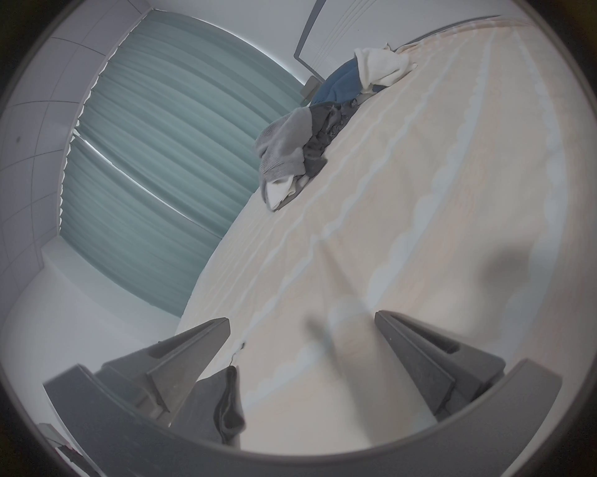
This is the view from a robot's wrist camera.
> What's the z-distance of the surface at (264,272) from the camera? Give it in centimeters. Answer in a sentence.
Looking through the camera, the surface at (264,272) is about 22.6 centimetres away.
> Is the surface at (417,205) nearer the camera than the surface at (312,150), or is it the reverse? Answer in a sentence.
Comparing how far the surface at (417,205) and the surface at (312,150) are from the camera, the nearer is the surface at (417,205).
> Compute the norm of the vector from the surface at (264,272) to the surface at (151,259). Give it in centimeters. Answer in a sentence.
Measured point to point, the surface at (264,272) and the surface at (151,259) are 212.4 centimetres apart.
> The surface at (299,245) is how far from the camera? Give it in centimeters. Tell me briefly.
The surface at (299,245) is at a depth of 19.0 centimetres.
> In this picture, how far from the camera is the surface at (151,259)? Give it in centimeters. Answer in a sentence.
The estimated depth of the surface at (151,259) from the camera is 149.7 centimetres.
